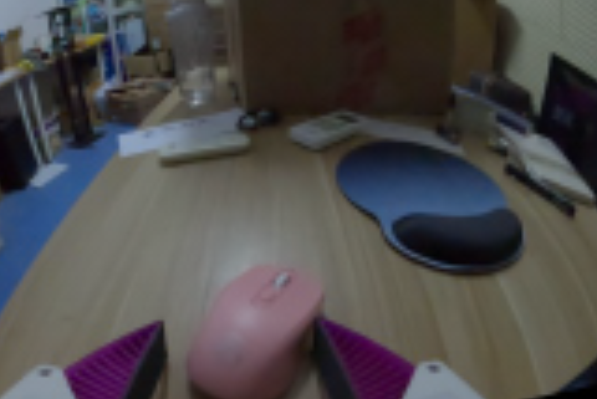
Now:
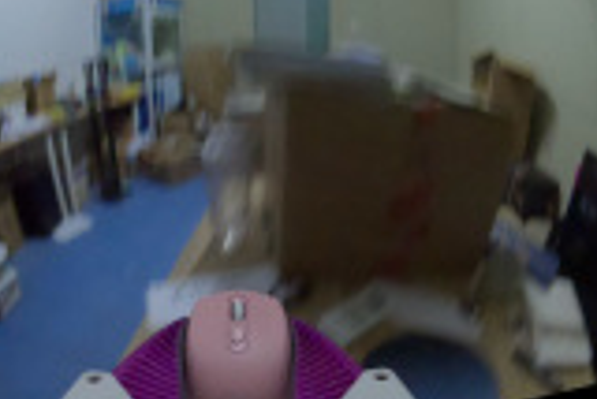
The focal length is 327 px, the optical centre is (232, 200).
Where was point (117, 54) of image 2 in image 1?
[79, 6]
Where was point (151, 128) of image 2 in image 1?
[117, 74]
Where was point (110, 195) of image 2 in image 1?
[82, 140]
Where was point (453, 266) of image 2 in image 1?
[422, 104]
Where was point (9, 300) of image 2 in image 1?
out of view
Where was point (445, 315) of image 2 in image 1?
[422, 136]
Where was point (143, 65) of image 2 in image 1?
[105, 13]
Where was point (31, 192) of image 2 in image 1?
[5, 142]
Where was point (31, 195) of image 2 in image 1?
[5, 146]
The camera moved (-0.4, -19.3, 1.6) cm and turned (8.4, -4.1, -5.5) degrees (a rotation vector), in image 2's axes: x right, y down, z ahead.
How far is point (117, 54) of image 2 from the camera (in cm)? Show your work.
In image 1: (79, 6)
Lens distortion: too large to triangulate
Depth ≈ 304.4 cm
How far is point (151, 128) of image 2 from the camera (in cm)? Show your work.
In image 1: (117, 74)
Lens distortion: too large to triangulate
Depth ≈ 324.5 cm
